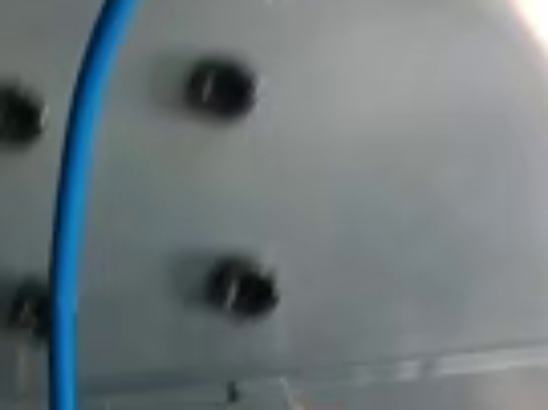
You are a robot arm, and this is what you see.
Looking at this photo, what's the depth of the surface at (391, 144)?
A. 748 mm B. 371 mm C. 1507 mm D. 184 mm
D. 184 mm
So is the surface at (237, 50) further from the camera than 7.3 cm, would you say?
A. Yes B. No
A. Yes
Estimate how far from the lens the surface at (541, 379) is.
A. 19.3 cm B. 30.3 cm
A. 19.3 cm
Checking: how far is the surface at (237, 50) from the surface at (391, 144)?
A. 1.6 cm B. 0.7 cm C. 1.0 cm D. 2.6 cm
D. 2.6 cm
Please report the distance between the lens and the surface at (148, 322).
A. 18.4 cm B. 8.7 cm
A. 18.4 cm
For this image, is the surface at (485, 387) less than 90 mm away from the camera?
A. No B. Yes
A. No
